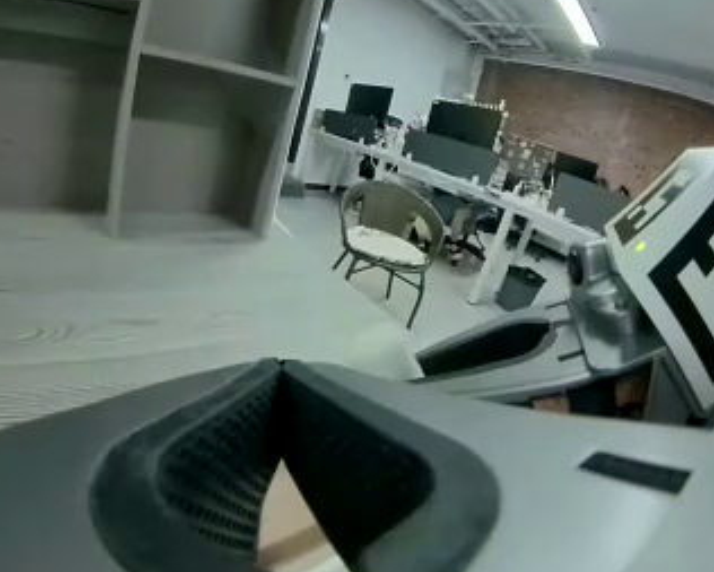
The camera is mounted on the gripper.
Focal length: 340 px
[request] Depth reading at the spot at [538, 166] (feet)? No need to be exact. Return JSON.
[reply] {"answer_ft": 7}
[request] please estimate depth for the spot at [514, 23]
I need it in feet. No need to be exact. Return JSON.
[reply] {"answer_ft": 11}
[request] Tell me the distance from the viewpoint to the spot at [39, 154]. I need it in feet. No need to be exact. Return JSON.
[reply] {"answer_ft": 1}
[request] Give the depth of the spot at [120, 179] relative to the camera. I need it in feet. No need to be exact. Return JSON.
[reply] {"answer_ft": 1}
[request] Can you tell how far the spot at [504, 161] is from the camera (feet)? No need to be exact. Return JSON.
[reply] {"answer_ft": 7}
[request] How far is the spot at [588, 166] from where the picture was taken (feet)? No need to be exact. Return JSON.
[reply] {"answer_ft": 12}
